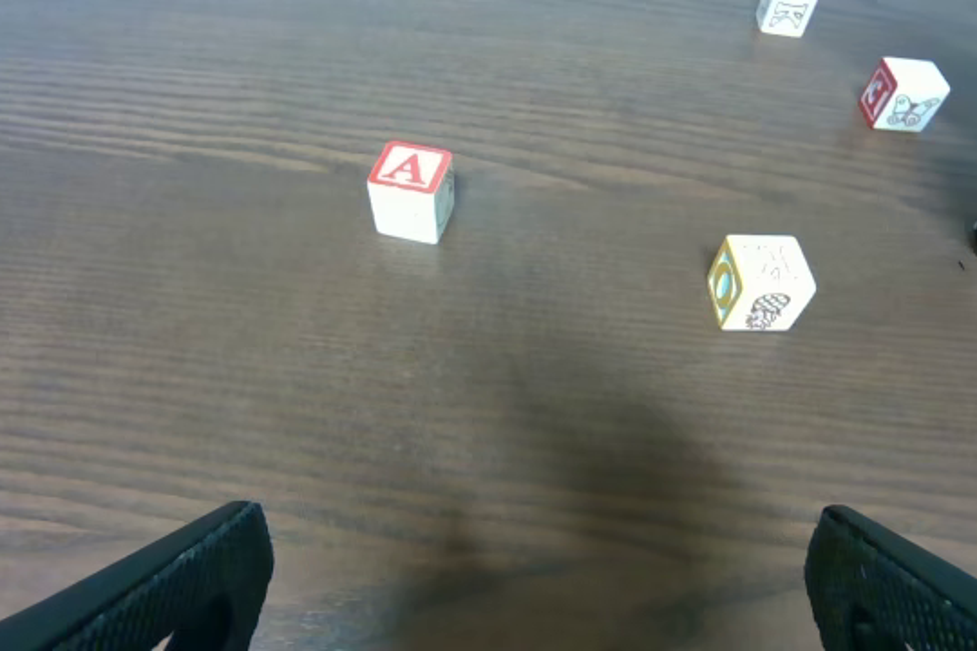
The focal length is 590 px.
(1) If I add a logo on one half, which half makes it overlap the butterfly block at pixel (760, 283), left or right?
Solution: right
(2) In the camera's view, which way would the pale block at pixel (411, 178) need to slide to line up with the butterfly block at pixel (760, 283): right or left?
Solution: right
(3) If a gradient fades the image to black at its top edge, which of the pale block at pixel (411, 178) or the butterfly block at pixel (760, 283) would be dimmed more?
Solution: the pale block
